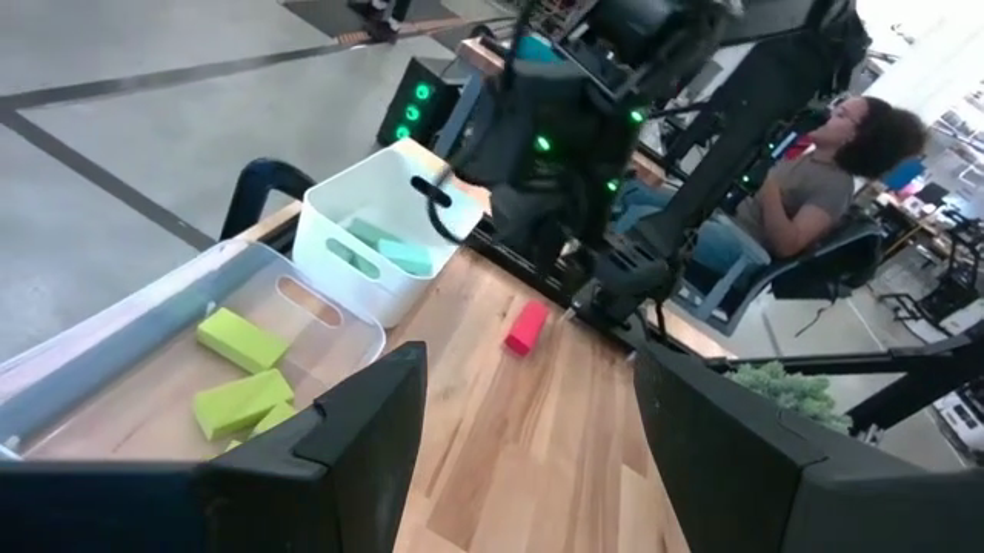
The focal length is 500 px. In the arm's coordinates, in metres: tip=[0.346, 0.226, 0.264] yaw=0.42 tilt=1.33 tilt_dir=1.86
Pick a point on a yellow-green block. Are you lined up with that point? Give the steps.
Yellow-green block: pixel (254, 347)
Where the gripper would land if lowered straight down: below the image
Error right in the image ≈ -0.087 m
Error up in the image ≈ 0.198 m
Image right, in the arm's axes = (cos(yaw), sin(yaw)) = (cos(0.42), sin(0.42)) = (0.913, 0.408)
Image up, in the arm's axes = (-sin(yaw), cos(yaw)) = (-0.408, 0.913)
Move = error right × image right + error up × image up = -0.087 × (0.913, 0.408) + 0.198 × (-0.408, 0.913) = (-0.160, 0.145) m
Target = tip + move = (0.346, 0.226) + (-0.160, 0.145) = (0.186, 0.371) m
Distance to move = √((-0.160)² + 0.145²) = 0.216 m
Lined up (within 0.02 m)? 0.216 ≥ 0.02, so no
